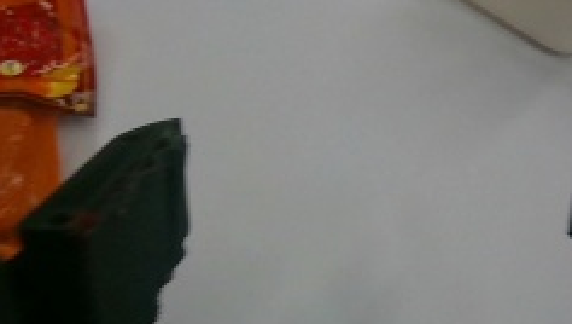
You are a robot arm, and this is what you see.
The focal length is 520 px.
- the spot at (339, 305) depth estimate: 0.202 m
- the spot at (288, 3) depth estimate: 0.344 m
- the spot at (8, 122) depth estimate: 0.211 m
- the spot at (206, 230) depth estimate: 0.214 m
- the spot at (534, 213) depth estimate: 0.252 m
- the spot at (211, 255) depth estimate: 0.207 m
